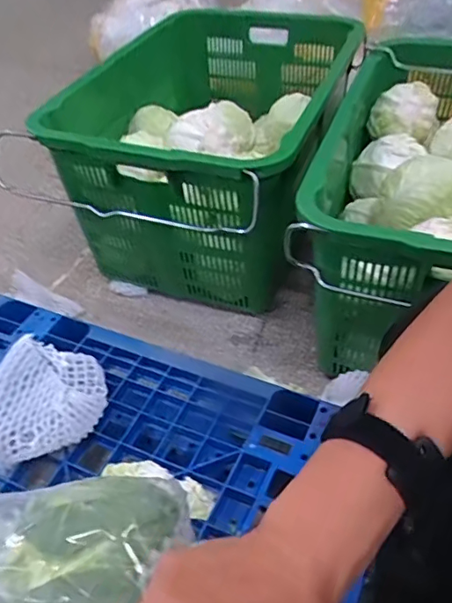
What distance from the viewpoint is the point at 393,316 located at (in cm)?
70.8

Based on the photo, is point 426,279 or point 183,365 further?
point 183,365

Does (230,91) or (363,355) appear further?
(230,91)

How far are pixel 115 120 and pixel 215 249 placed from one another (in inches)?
18.81

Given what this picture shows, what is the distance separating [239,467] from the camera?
2.222 ft

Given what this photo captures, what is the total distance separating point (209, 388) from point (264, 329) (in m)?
0.29

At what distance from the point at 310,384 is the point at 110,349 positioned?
348mm

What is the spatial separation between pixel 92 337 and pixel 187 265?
9.67 inches

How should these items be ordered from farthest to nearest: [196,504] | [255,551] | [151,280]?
[151,280], [196,504], [255,551]

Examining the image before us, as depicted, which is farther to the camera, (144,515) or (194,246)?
(194,246)

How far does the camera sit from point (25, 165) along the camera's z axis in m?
1.49

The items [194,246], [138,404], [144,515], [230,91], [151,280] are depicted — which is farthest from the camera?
[230,91]

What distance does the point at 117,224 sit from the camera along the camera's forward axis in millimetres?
1008

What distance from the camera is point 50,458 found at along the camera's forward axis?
0.69 metres

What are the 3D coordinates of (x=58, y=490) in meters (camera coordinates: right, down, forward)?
(-0.134, 0.153, 0.421)

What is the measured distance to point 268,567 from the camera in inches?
10.48

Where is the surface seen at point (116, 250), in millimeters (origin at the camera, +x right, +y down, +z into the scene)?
(-220, -101, 1066)

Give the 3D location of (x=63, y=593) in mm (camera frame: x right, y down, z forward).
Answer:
(-104, 189, 334)

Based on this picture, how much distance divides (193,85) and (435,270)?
1.08 meters

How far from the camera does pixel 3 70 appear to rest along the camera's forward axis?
6.266 ft

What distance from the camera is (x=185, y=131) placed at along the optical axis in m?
1.00

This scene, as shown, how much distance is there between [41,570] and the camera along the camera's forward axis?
360mm

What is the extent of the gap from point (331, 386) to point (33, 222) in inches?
35.43
